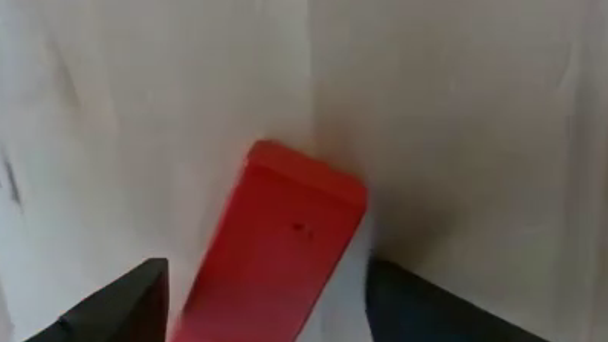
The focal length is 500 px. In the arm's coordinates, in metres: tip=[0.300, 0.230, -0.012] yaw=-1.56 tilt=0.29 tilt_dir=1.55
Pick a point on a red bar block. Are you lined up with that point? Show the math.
Red bar block: pixel (297, 206)
Spot straight below the gripper: (276, 284)
Error right in the picture ~ 0.006 m
Error up in the picture ~ 0.025 m
Picture right, in the arm's axes = (cos(yaw), sin(yaw)) = (cos(-1.56), sin(-1.56)) = (0.011, -1.000)
Picture up, in the arm's axes = (-sin(yaw), cos(yaw)) = (1.000, 0.011)
Move = error right * picture right + error up * picture up = 0.006 * (0.011, -1.000) + 0.025 * (1.000, 0.011) = (0.025, -0.006) m
New position = tip + move = (0.300, 0.230) + (0.025, -0.006) = (0.325, 0.224) m
Length of the move = sqrt(0.025**2 + (-0.006)**2) = 0.026 m
Lined up (within 0.02 m)? 0.026 >= 0.02, so no
